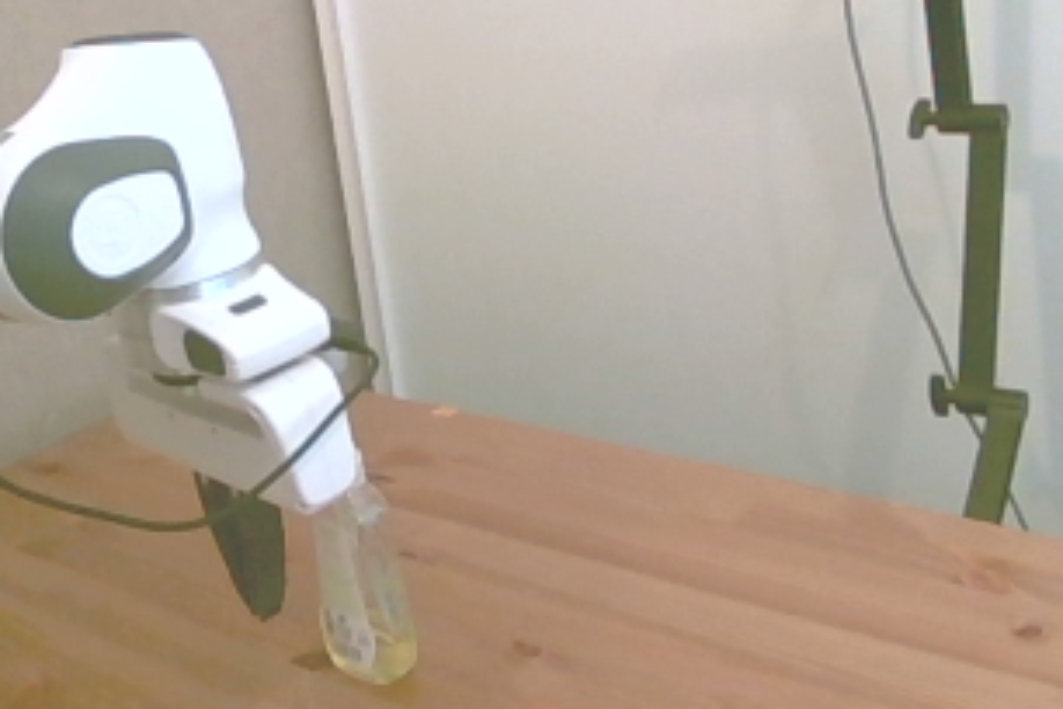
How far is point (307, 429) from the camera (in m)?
0.708
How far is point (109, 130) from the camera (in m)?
0.673
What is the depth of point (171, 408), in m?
0.794
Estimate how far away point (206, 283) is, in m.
0.726
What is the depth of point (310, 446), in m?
0.709
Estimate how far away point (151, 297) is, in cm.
72.6
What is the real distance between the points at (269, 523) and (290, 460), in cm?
10.2
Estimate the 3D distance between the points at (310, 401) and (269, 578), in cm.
15.0
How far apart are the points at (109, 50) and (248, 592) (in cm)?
33.6
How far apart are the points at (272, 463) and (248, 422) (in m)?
0.027
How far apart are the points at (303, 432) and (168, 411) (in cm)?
12.7
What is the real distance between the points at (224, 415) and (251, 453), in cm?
3.0
